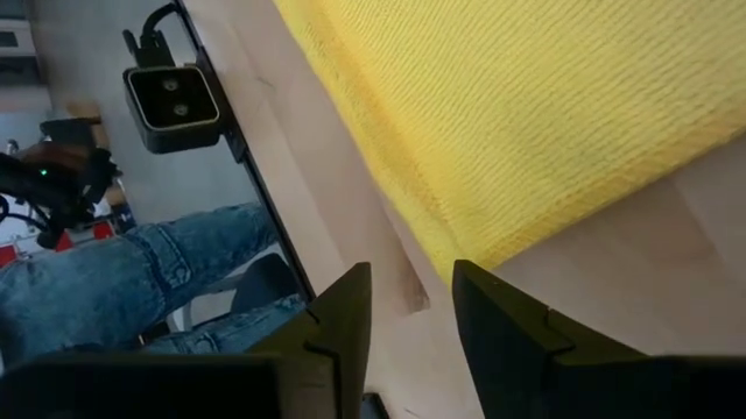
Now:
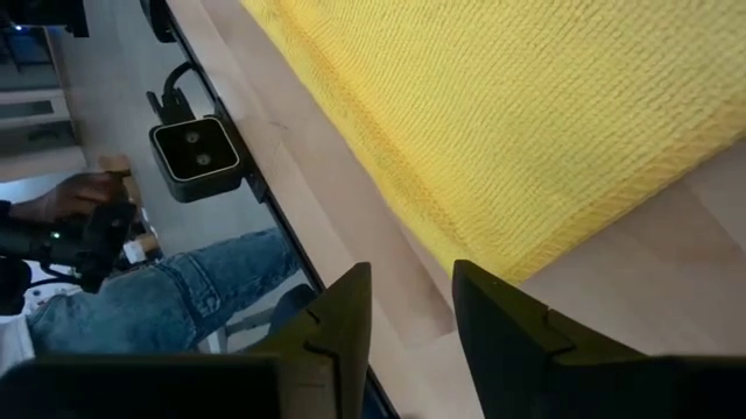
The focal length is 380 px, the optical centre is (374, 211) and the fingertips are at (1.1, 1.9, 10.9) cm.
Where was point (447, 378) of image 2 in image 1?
[411, 355]
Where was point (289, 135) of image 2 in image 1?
[274, 93]
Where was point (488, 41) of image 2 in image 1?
[495, 13]
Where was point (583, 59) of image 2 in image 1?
[590, 42]
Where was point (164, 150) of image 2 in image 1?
[139, 95]
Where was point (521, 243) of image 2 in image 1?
[502, 226]
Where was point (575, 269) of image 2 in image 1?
[552, 255]
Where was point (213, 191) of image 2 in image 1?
[189, 145]
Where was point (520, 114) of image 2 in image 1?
[519, 93]
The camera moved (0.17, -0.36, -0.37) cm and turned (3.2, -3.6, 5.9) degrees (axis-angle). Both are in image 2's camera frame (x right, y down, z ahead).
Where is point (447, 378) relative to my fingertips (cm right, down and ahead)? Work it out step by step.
Match in image 1: (411, 355)
Lens distortion: small
Without the rotation = (411, 355) rotated by (-3.2, 3.6, -5.9) degrees = (453, 375)
Disparity in x = 453 - 447 = 6 px, too small to triangulate
Depth by eye ≈ 17.6 cm
Right of the camera = (x - centre x) × depth / focal length = (447 - 374) × 17.6 / 380 = 3.4 cm
Down from the camera = (y - centre y) × depth / focal length = (378 - 211) × 17.6 / 380 = 7.7 cm
Offset = (right, down, depth) - fingertips = (3.4, 7.7, 17.6) - (1.1, 1.9, 10.9) = (2.3, 5.8, 6.7) cm
Between the fingers? no
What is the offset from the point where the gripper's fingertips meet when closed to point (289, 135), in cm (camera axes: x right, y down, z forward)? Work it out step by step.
Match in image 1: (274, 93)
Lens distortion: small
Without the rotation = (274, 93) rotated by (-3.2, 3.6, -5.9) degrees = (290, 127)
Disparity in y = 127 - 135 = -8 px, too small to triangulate
Depth by eye ≈ 21.6 cm
Right of the camera = (x - centre x) × depth / focal length = (289 - 374) × 21.6 / 380 = -4.8 cm
Down from the camera = (y - centre y) × depth / focal length = (135 - 211) × 21.6 / 380 = -4.3 cm
Offset = (right, down, depth) - fingertips = (-4.8, -4.3, 21.6) - (1.1, 1.9, 10.9) = (-5.9, -6.2, 10.7) cm
Between the fingers? no
